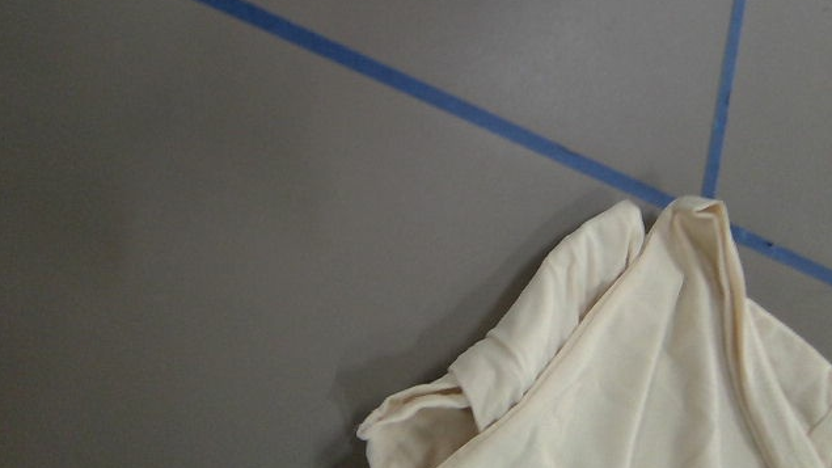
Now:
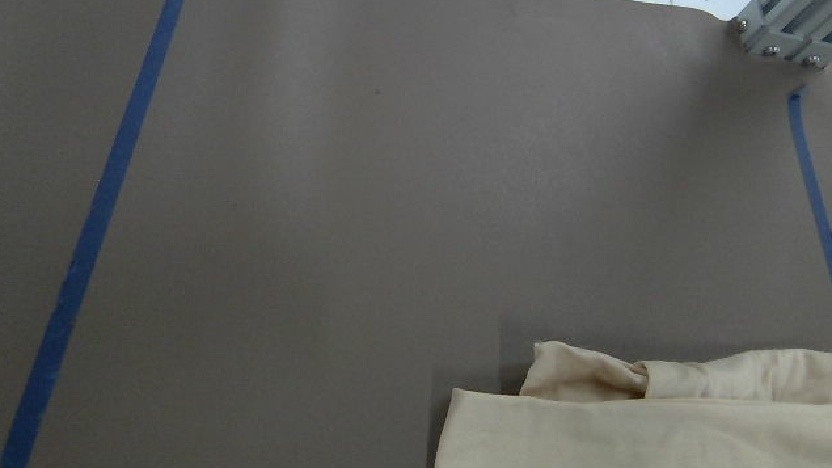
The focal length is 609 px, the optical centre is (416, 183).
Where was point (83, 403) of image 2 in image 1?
out of view
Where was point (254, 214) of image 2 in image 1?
out of view
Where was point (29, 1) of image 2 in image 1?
out of view
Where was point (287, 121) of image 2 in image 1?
out of view
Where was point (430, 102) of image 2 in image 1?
out of view
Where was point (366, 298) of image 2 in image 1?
out of view
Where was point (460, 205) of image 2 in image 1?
out of view
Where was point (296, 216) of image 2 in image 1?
out of view
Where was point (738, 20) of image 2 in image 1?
out of view
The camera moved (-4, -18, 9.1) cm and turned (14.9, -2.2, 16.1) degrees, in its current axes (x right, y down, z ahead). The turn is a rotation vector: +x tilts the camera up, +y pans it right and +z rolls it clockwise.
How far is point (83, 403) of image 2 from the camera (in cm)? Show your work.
Same point in image 1: out of view, so can't triangulate
Depth ~ 24.1 cm
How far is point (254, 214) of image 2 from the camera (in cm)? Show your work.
Same point in image 1: out of view, so can't triangulate
Depth ~ 29.4 cm
